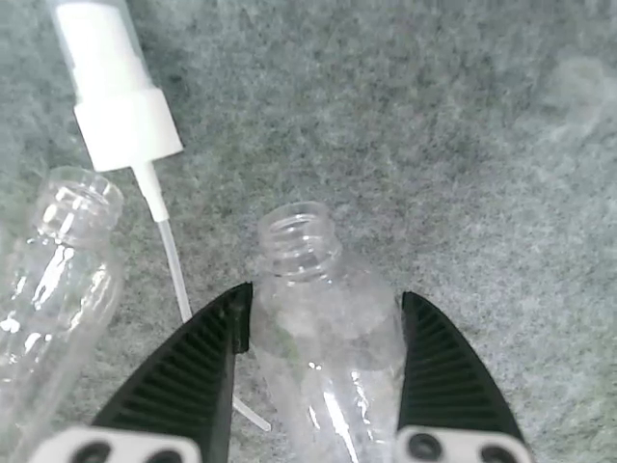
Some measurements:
The point at (578, 376) has a depth from the camera of 0.160m.
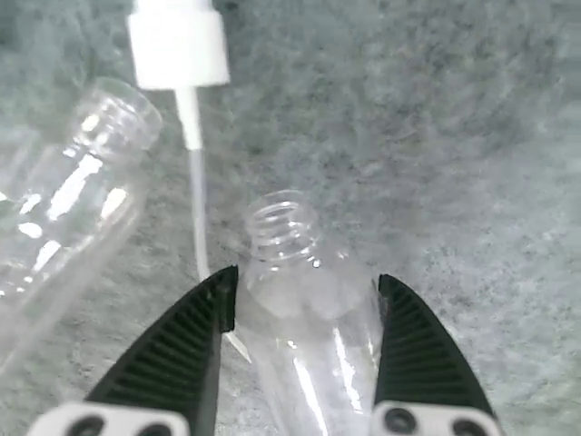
The point at (377, 85) has a depth from the camera of 0.121m.
